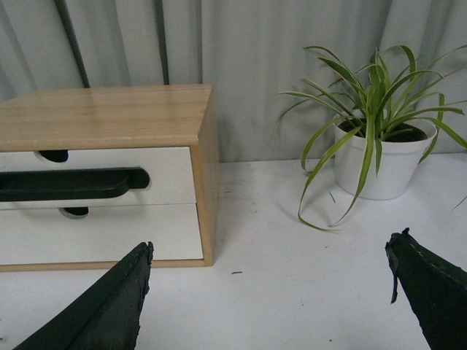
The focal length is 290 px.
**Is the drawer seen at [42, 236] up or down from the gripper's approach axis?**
You'd move down.

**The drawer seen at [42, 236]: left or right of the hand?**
That's left.

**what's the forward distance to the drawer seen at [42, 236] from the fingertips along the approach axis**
Approx. 235 mm.

